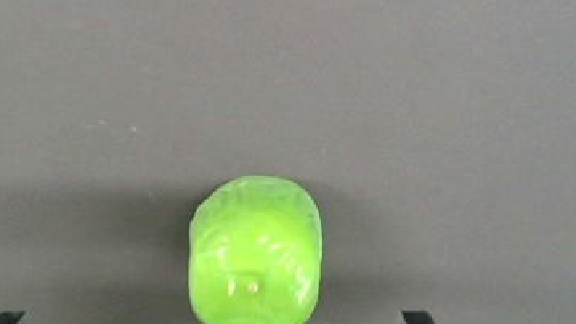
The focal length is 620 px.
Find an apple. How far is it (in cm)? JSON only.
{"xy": [255, 259], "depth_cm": 26.4}
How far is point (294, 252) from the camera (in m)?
0.267
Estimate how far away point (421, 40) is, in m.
0.316
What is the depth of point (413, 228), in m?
0.334
